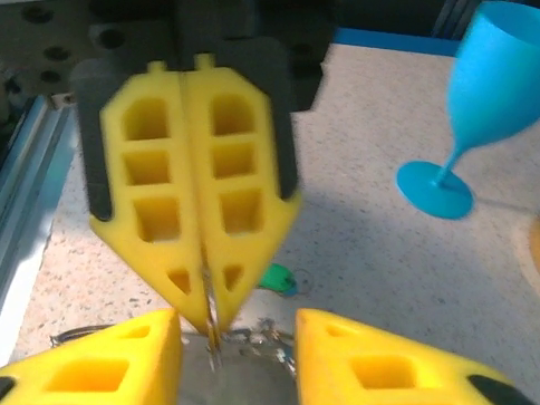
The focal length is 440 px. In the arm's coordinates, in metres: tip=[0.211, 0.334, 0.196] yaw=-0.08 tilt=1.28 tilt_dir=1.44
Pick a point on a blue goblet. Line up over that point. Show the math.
Blue goblet: at (521, 58)
Going straight down, the gripper lands at: (232, 347)
Error right in the picture ≈ 0.193 m
Error up in the picture ≈ 0.213 m
Picture right, in the arm's axes = (cos(yaw), sin(yaw)) = (cos(-0.08), sin(-0.08)) = (0.997, -0.080)
Picture up, in the arm's axes = (-sin(yaw), cos(yaw)) = (0.080, 0.997)
Move = error right · picture right + error up · picture up = 0.193 · (0.997, -0.080) + 0.213 · (0.080, 0.997) = (0.209, 0.197) m
Goal = tip + move = (0.211, 0.334) + (0.209, 0.197) = (0.420, 0.531) m
Distance to move = √(0.209² + 0.197²) = 0.287 m
Lined up before the move (within 0.02 m)? 0.287 ≥ 0.02, so no
